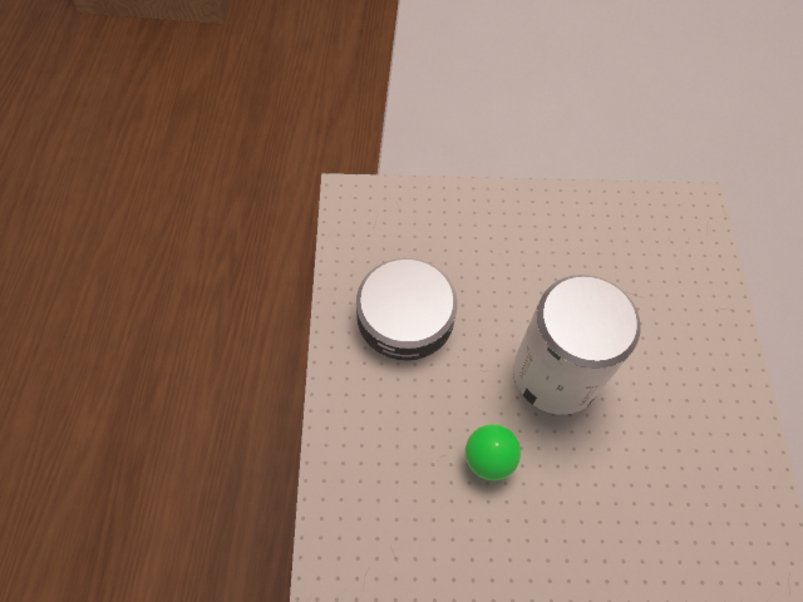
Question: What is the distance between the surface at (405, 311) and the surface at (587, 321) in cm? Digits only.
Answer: 15.3

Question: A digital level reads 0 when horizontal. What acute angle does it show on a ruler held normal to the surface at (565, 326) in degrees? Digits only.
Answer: 90

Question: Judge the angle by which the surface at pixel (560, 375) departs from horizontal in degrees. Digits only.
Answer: 90

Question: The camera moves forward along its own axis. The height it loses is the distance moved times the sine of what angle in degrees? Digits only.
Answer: 63

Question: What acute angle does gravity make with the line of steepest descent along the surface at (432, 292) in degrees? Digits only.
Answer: 90

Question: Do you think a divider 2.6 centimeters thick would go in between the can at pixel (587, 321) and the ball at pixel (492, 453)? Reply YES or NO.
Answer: YES

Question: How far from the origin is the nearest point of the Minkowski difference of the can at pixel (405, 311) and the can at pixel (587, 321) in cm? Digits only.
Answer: 5.8

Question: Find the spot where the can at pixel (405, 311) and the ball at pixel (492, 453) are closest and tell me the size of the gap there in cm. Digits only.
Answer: 7.8

